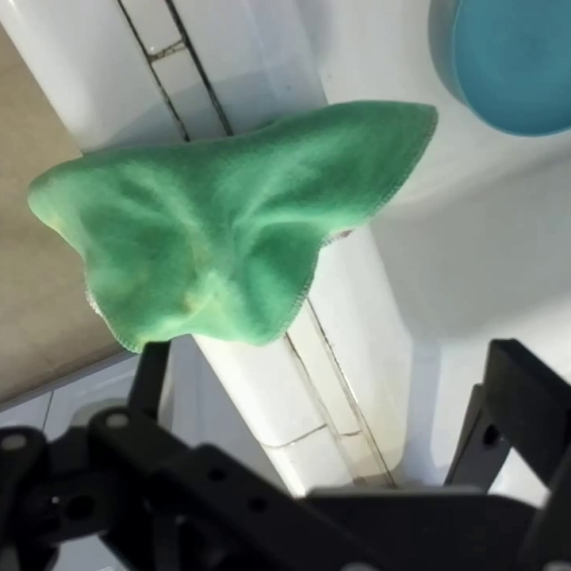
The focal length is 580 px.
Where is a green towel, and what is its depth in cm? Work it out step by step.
Location: (197, 223)
Edge pixels: (228, 138), (269, 341)
Size in the image = sqrt((269 - 228)**2 + (341 - 138)**2) = 207 px
Actual size ~ 7.8 cm
Distance = focal length * actual size / size in the image = 580 * 7.8 / 207 = 21.9 cm
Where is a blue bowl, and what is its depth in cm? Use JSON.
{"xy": [542, 60], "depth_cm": 40.0}
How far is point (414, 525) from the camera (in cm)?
8.9
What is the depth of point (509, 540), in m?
0.09
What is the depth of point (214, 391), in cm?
111.1
